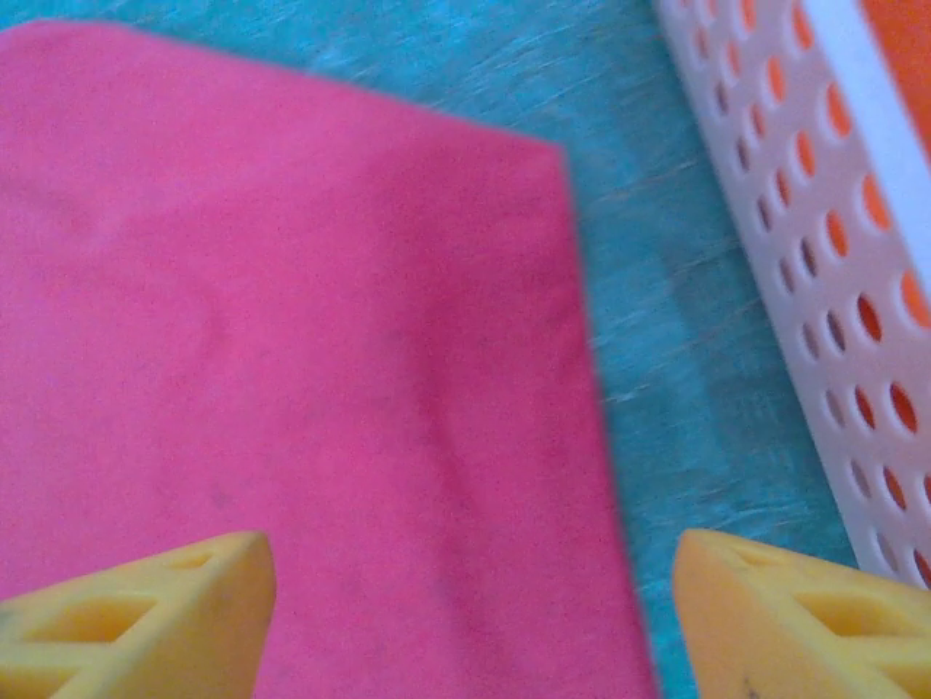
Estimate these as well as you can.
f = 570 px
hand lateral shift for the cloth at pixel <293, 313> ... Left: 5.6 cm.
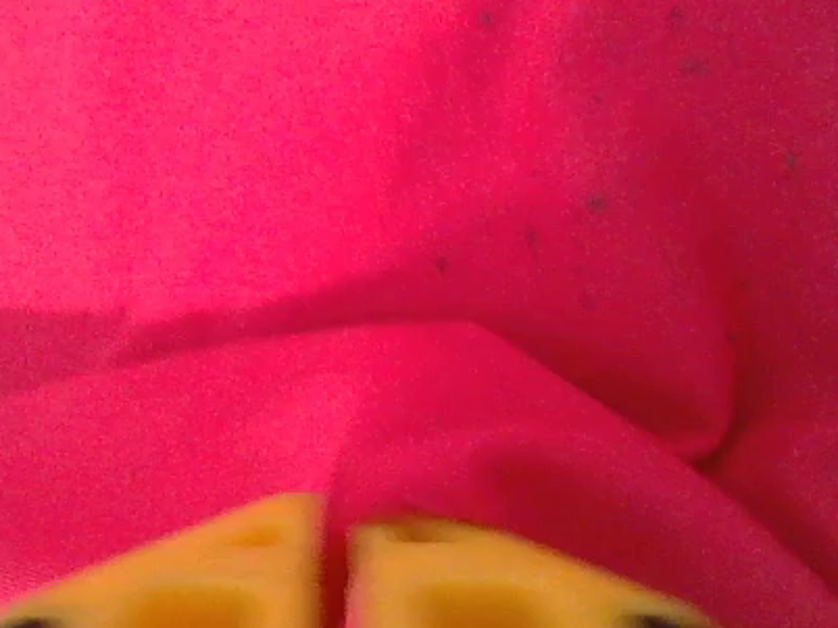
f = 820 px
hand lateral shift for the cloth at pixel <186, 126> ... Left: 3.2 cm.
